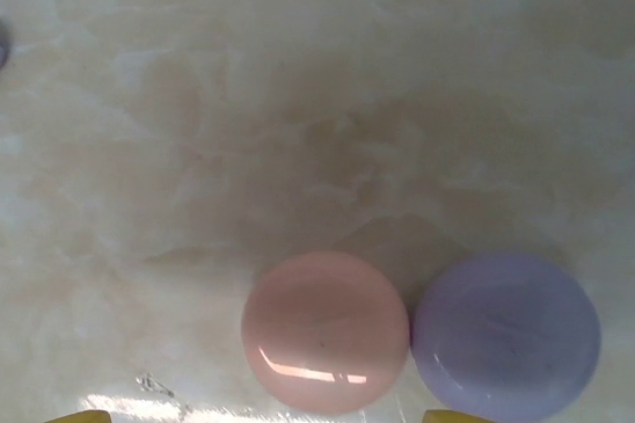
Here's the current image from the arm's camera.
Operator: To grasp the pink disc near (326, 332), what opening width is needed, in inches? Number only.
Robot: 1.9
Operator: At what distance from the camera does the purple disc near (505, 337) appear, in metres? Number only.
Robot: 0.120
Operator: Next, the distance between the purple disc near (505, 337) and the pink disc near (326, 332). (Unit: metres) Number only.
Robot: 0.047
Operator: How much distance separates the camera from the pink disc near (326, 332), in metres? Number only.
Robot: 0.127
